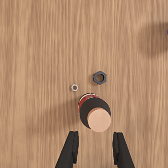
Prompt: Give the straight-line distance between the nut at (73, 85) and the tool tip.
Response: The straight-line distance between the gripper tips and the nut at (73, 85) is 18.8 centimeters.

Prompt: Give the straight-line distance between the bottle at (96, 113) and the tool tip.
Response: The straight-line distance between the gripper tips and the bottle at (96, 113) is 6.5 centimeters.

